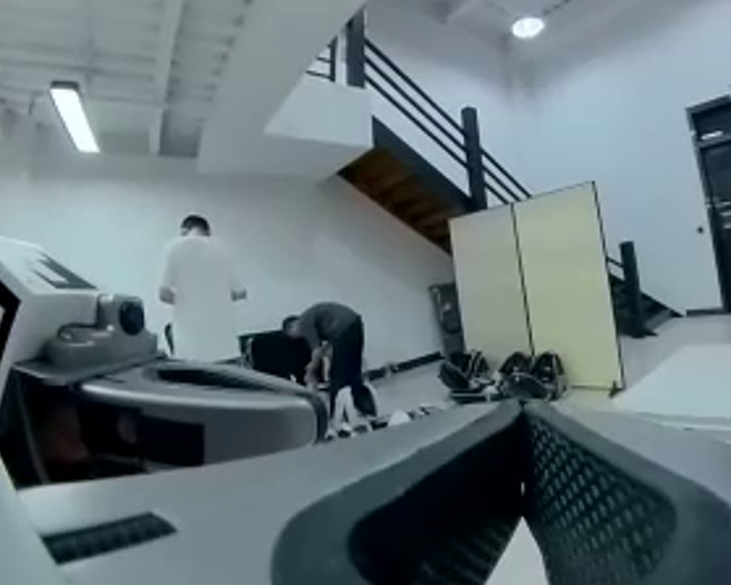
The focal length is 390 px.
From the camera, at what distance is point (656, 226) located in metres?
4.806

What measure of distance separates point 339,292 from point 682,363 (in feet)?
14.113

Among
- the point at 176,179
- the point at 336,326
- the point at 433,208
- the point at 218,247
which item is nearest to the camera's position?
the point at 218,247

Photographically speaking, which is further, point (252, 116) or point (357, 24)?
point (357, 24)

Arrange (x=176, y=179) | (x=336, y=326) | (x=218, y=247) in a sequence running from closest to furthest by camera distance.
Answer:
(x=218, y=247) → (x=336, y=326) → (x=176, y=179)

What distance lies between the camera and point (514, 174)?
20.467ft

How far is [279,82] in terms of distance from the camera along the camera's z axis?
2.506 metres

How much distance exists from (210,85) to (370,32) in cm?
307.4

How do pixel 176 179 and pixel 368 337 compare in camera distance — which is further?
pixel 368 337

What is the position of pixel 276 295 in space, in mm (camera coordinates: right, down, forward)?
(-1002, 38, 4763)

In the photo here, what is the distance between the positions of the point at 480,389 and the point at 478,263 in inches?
50.25

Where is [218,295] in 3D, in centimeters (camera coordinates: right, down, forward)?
(-96.9, 3.2, 278.5)

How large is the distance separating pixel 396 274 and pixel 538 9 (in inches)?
216.21

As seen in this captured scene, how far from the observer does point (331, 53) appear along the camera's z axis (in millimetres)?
3691

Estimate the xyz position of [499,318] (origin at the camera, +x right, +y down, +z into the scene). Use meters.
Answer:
(1.290, 0.289, 3.821)

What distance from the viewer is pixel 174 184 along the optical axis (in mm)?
4316

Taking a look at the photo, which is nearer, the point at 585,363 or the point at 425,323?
the point at 585,363

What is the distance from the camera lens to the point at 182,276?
2.714m

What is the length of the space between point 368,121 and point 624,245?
348.2 centimetres

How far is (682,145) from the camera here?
13.781 ft

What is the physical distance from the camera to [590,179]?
5658 millimetres

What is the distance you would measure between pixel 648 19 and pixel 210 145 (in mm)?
6488

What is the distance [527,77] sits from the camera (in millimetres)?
6471
